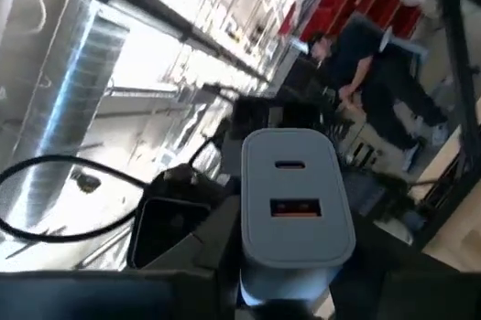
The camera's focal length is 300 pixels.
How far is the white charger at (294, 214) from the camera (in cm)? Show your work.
Real size ≈ 2.7 cm
Edge pixels: (241, 214), (350, 214)
Size in the image = 350 − 241 = 109 px
Depth = focal length × real size / size in the image = 300 × 2.7 / 109 = 7.4 cm
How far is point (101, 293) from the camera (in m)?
0.036
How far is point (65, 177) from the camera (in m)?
2.797
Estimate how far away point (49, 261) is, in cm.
332.4
